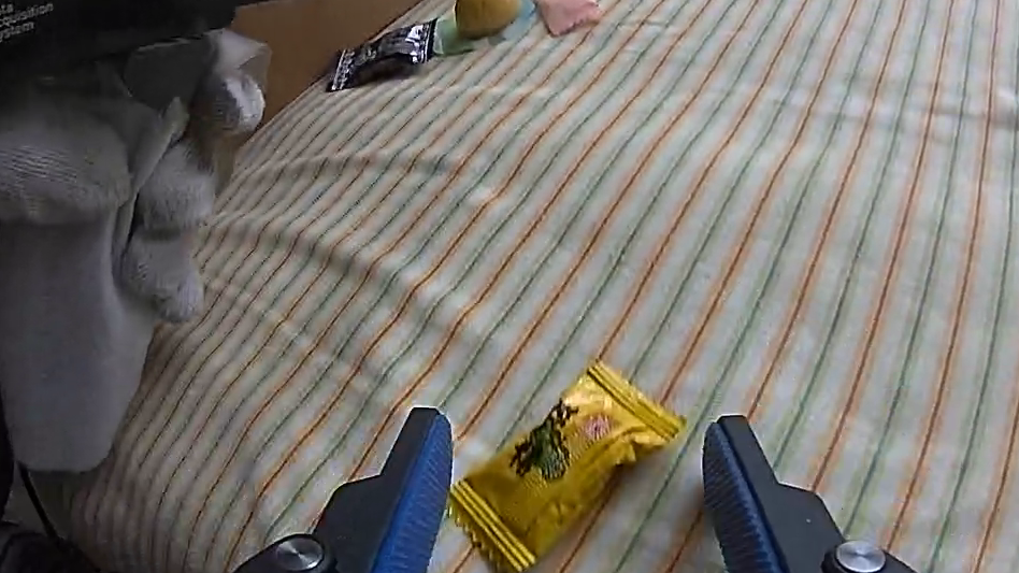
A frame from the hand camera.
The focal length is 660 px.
So how far away from us is the yellow packet in this picture (mm)? A rough figure will do.
129
What's your best estimate of how long the yellow packet is (mm)? A rough figure will do.
49
